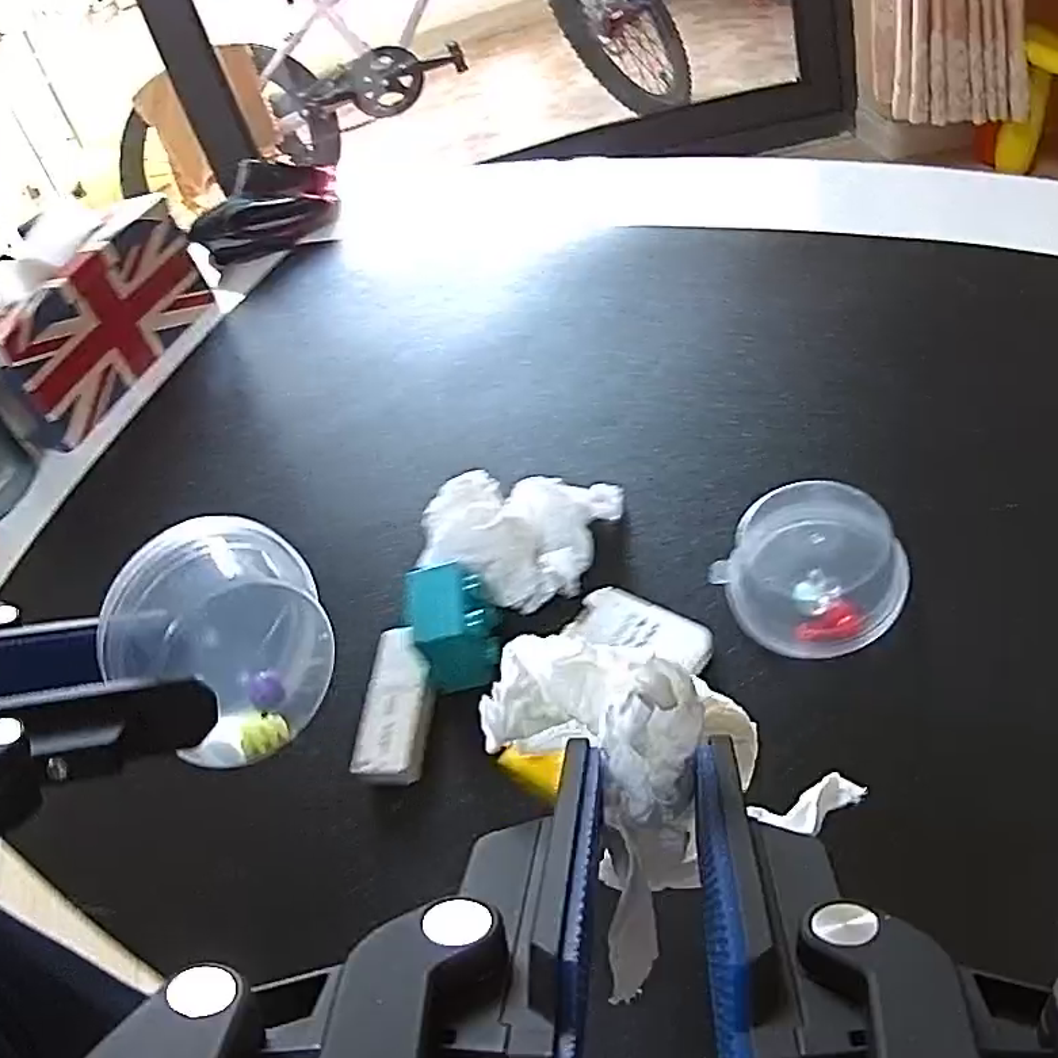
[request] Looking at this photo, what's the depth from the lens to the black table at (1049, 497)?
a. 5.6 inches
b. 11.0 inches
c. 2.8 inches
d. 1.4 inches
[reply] b. 11.0 inches
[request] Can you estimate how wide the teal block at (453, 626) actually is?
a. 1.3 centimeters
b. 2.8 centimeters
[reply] b. 2.8 centimeters
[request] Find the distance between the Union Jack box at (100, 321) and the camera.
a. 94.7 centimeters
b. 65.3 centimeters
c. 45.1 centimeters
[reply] c. 45.1 centimeters
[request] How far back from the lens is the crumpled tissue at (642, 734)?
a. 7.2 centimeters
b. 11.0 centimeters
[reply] b. 11.0 centimeters
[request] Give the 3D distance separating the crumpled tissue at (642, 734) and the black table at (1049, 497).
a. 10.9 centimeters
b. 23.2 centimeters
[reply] b. 23.2 centimeters
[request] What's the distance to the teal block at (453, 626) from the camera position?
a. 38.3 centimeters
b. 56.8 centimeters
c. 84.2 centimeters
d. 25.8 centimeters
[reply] d. 25.8 centimeters
